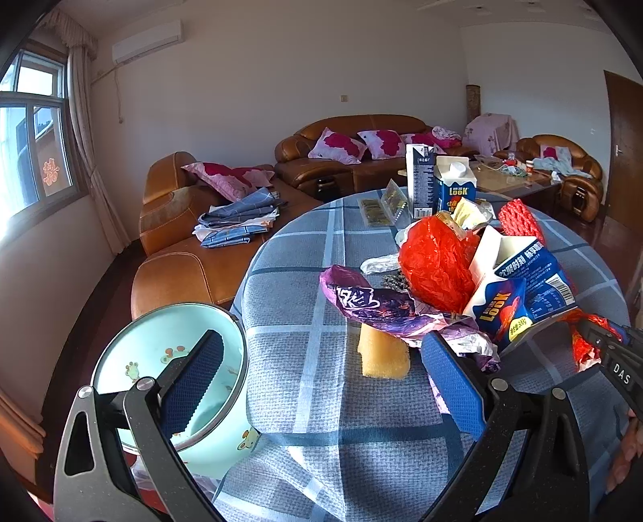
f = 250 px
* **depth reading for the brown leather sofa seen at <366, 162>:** 209.5 centimeters
